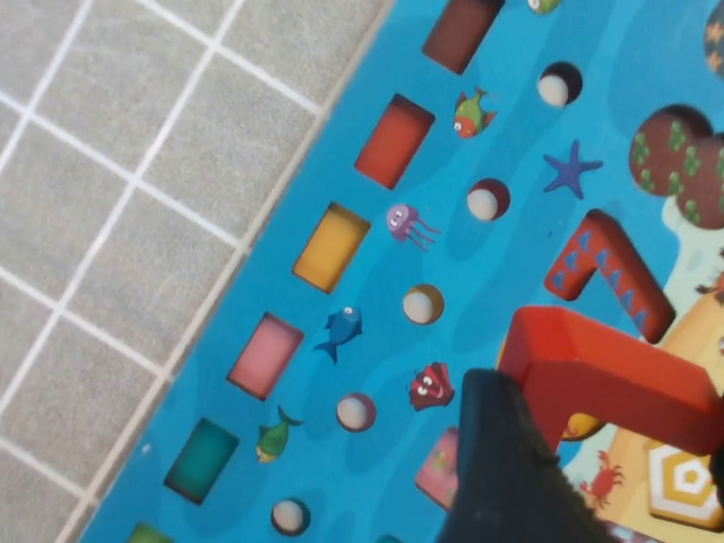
The distance between the camera and the spot at pixel 652,402 comes out to 4.4 inches.
Looking through the camera, the board seen at 373,283 is about 8.3 inches away.
From the viewpoint of this photo, the spot at pixel 401,115 is 8.3 inches away.
From the lens, the spot at pixel 611,272 is about 8.3 inches away.
The spot at pixel 402,458 lies at roughly 8.4 inches from the camera.
Along the camera's viewing axis, the spot at pixel 243,422 is 8.5 inches out.
